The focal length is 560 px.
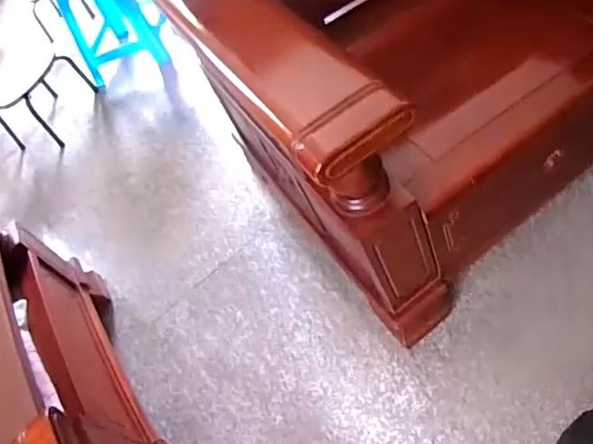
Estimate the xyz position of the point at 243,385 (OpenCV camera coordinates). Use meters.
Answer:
(-0.125, 0.348, 1.180)

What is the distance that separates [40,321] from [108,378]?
0.18 meters

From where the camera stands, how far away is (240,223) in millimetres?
1416

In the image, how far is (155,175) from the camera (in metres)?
1.64

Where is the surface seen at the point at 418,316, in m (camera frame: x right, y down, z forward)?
(0.221, 0.174, 1.002)

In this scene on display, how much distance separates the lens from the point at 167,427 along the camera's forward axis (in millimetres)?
1179

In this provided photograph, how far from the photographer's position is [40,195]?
6.017ft

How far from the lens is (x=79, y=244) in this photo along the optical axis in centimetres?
160.1

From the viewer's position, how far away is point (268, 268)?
1.32 meters

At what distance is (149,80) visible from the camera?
188.4 cm

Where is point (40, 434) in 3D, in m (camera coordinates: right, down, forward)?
(-0.310, 0.230, 0.567)

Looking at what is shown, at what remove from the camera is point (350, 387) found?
1090 mm

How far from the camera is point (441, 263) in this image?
3.143ft
